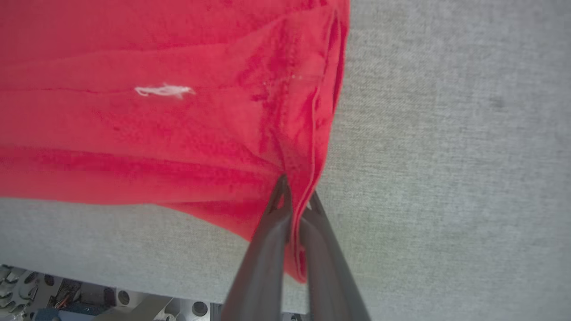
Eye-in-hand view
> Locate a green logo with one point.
Not in this picture.
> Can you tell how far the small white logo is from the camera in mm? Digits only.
97
